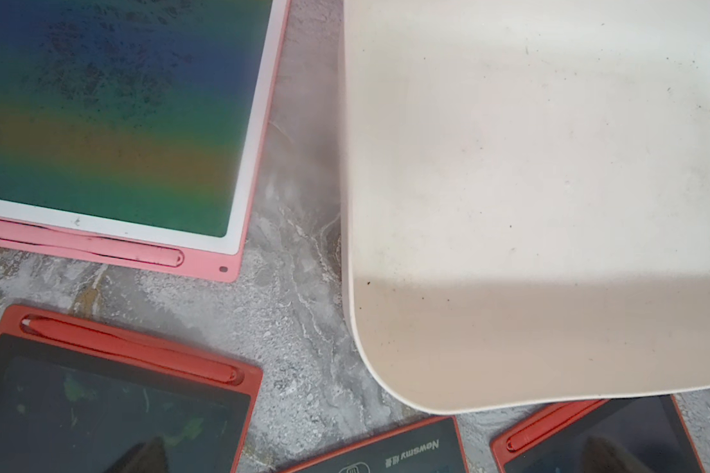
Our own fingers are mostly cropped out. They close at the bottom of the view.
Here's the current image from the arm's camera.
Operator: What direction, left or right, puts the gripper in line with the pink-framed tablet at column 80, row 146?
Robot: The pink-framed tablet at column 80, row 146? left.
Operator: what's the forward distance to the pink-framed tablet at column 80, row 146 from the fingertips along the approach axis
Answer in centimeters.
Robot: Still 18.5 cm.
